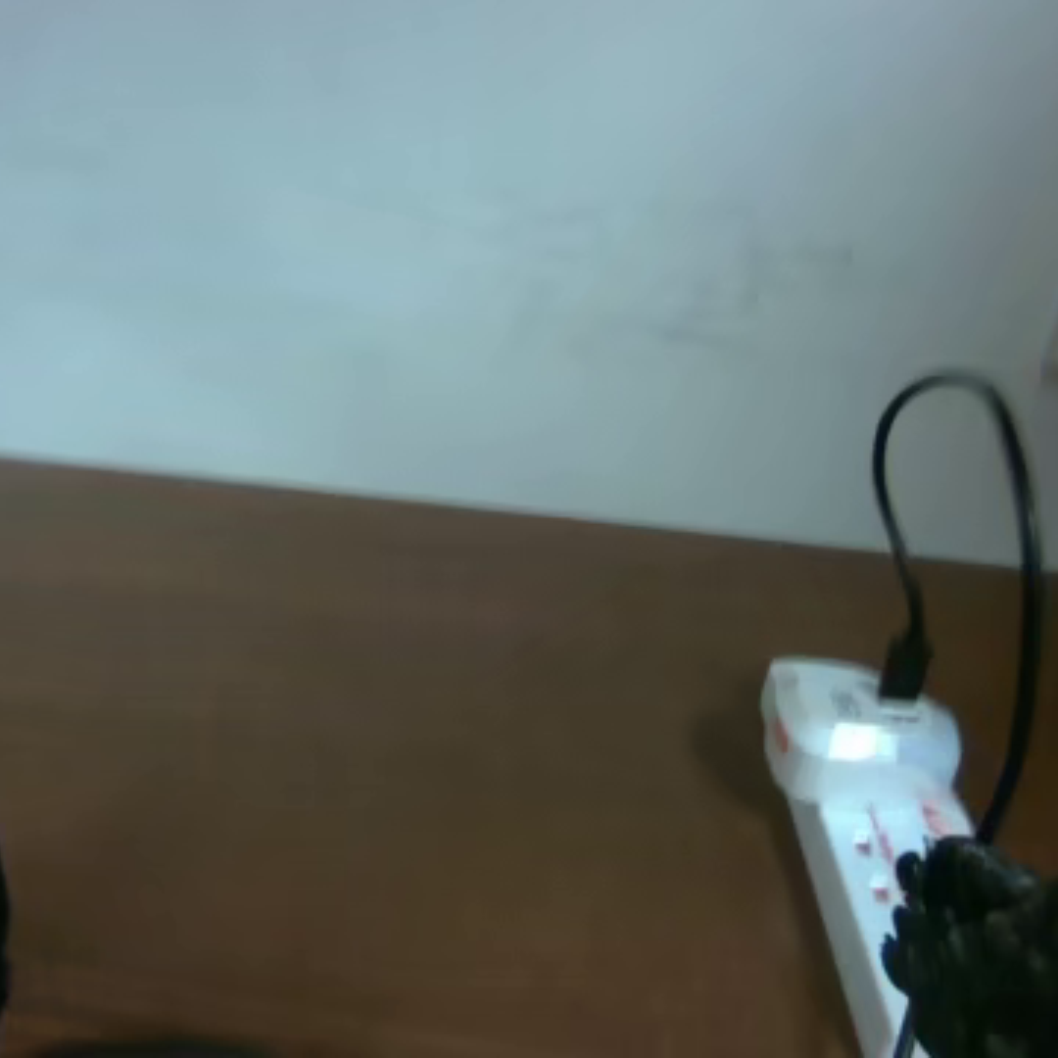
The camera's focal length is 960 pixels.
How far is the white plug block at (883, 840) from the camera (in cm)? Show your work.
Physical size ≈ 6.7 cm
Edges: (808, 865), (965, 815)
Size in pixels = √((965 - 808)² + (865 - 815)²) = 165 px
Distance from the camera = focal length · physical size / size in pixels = 960 · 6.7 / 165 = 39.0 cm
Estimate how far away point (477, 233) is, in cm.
57.5
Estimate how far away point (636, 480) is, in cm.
64.0
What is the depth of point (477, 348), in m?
0.607
